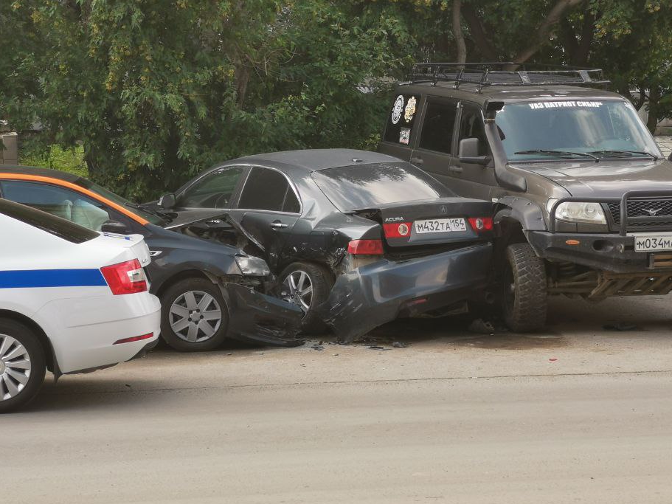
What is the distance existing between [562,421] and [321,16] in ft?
33.7

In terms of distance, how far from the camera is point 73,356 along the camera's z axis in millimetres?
8027

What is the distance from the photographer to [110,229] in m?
10.3

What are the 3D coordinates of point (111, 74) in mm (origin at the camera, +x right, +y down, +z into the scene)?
(-2632, -2079, 14701)

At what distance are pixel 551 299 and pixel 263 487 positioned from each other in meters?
7.49

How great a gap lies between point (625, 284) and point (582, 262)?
55 centimetres

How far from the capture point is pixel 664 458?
6.77 metres

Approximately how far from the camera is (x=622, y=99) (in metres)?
12.3

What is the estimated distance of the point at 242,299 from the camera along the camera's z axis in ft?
33.4

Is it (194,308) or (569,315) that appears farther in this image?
(569,315)

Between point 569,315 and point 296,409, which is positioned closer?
point 296,409

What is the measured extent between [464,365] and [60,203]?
3.63 metres

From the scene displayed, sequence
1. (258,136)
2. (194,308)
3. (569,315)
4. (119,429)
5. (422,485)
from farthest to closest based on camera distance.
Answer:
(258,136) > (569,315) > (194,308) > (119,429) > (422,485)

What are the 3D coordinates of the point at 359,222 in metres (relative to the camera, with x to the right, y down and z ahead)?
(0.20, -0.25, 10.50)

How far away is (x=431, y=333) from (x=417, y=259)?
1177 mm

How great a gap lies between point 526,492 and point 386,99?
11.5 meters

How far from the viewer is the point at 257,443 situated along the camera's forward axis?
23.8 ft

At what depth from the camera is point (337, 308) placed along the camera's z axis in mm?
10414

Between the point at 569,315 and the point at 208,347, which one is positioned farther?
the point at 569,315

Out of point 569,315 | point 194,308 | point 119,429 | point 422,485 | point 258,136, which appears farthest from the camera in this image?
point 258,136

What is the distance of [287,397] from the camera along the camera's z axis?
8.55 metres

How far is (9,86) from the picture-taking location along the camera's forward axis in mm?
16308

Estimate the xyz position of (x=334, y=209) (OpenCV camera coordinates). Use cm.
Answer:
(-1, -37, 1076)
